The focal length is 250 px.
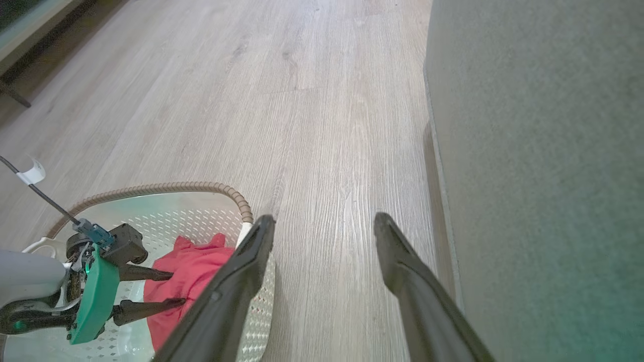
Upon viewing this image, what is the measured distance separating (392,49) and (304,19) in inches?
13.22

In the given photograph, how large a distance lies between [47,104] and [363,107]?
1.124m

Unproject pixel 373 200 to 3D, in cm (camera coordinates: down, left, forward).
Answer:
(3.2, -8.6, 41.6)

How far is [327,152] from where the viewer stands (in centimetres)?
48.9

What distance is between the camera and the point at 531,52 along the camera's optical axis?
0.390 ft

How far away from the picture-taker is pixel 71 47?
1.111m

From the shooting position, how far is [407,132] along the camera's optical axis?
1.563 ft

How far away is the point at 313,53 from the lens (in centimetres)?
68.0

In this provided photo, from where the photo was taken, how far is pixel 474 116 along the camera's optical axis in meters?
0.186

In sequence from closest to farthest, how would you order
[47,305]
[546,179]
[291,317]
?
[546,179], [47,305], [291,317]

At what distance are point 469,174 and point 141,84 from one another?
0.939 metres

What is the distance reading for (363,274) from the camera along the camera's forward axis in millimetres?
360

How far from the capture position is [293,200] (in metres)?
0.446

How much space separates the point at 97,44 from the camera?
1.041m

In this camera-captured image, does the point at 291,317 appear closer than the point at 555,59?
No

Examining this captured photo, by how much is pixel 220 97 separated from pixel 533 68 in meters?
0.668

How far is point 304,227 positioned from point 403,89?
36.5 cm

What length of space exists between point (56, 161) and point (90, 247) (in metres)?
0.663

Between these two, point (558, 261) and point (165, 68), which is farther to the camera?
point (165, 68)

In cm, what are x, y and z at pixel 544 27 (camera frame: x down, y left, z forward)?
(-7.1, -10.3, 11.1)

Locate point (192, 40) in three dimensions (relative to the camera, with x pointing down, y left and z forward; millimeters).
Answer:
(-493, 450, 863)

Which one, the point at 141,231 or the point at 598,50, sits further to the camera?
the point at 141,231

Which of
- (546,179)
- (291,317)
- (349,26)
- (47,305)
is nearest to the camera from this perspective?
(546,179)
